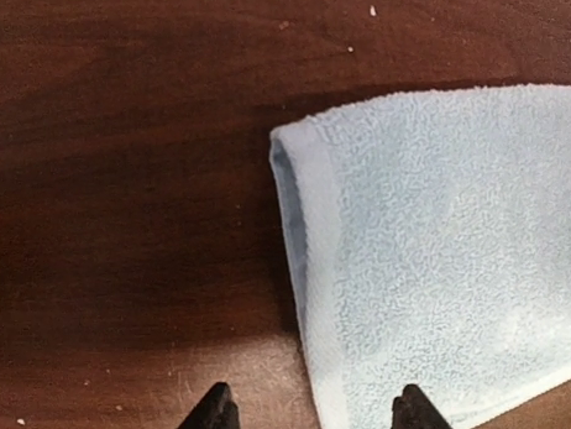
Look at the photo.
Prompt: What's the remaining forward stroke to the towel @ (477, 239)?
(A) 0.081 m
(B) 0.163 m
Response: A

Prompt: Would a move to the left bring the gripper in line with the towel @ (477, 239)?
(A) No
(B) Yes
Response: A

